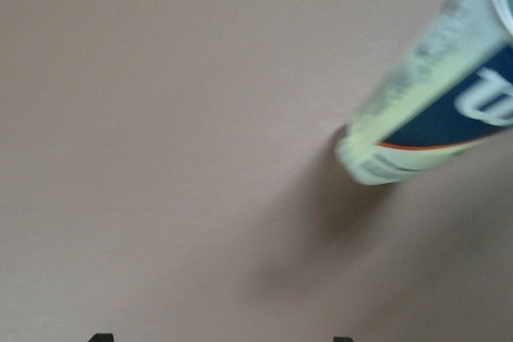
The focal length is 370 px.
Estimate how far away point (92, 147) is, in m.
0.32
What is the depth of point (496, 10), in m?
0.14
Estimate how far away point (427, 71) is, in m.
0.19
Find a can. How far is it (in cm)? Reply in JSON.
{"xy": [472, 80], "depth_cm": 16.4}
